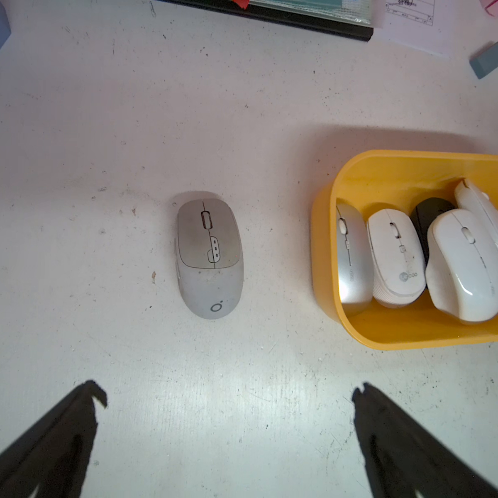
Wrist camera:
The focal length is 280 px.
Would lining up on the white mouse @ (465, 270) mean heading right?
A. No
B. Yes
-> B
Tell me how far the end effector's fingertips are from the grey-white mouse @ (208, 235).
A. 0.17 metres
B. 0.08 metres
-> A
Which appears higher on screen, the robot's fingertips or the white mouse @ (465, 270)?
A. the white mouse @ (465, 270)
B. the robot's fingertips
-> A
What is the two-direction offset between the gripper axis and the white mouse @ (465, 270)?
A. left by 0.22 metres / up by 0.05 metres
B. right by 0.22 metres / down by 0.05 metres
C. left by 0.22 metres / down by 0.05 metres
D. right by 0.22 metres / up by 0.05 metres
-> B
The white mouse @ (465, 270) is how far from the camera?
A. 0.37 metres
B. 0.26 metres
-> B
